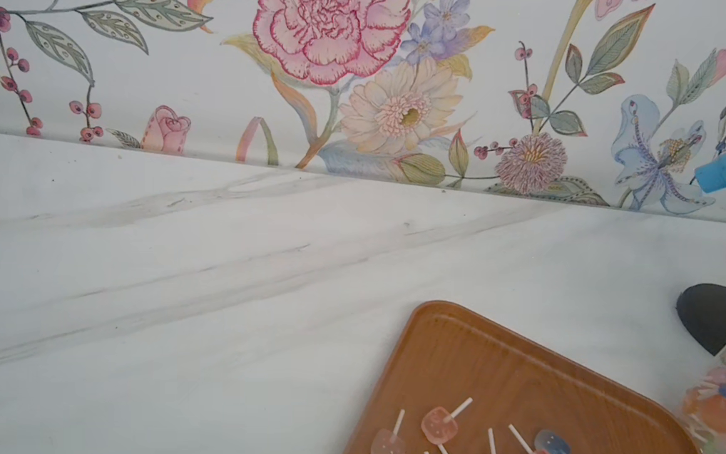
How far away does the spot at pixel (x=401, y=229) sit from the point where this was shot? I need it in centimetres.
50.2 cm
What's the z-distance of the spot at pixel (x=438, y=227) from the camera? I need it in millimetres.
521 mm
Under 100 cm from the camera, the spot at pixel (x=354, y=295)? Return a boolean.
true
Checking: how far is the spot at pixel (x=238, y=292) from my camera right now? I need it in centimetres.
38.6 cm
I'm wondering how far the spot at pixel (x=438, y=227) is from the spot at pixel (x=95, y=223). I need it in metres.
0.336 m
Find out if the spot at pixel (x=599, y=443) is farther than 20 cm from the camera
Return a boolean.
true
